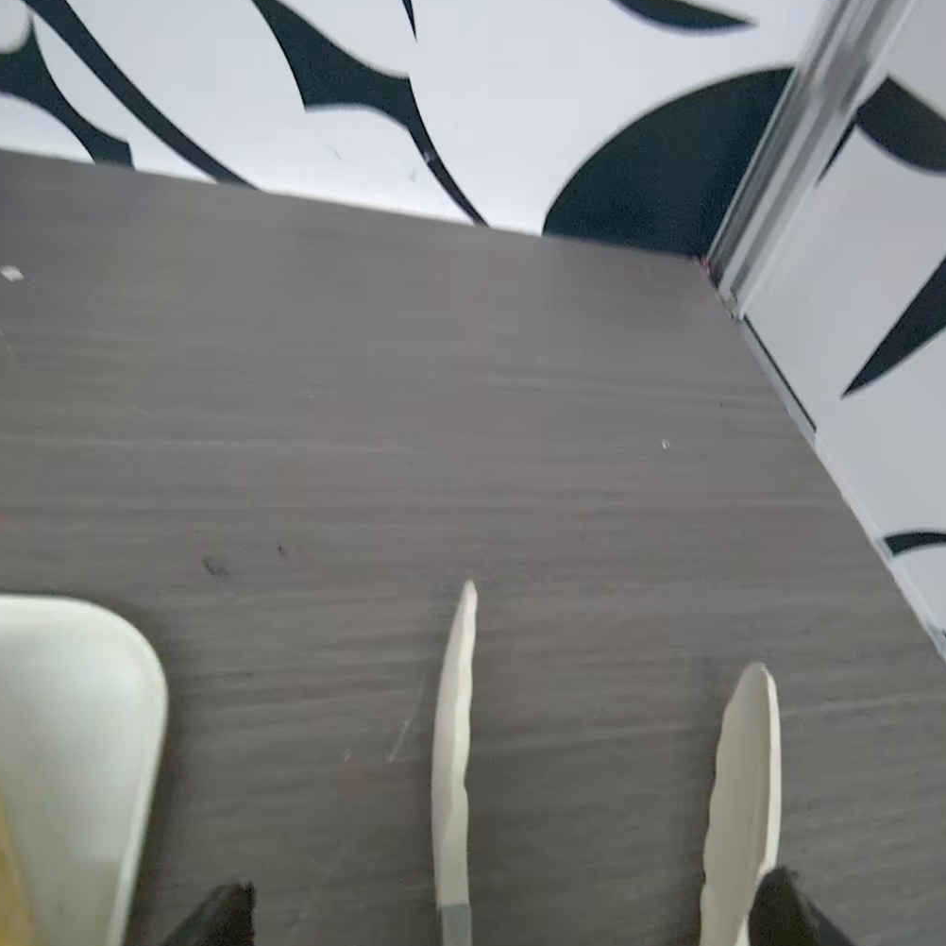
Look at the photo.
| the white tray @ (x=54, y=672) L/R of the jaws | Left |
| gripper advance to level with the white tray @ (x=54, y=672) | 8.6 cm |
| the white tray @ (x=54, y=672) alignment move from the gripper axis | Left 12.6 cm / down 2.2 cm |
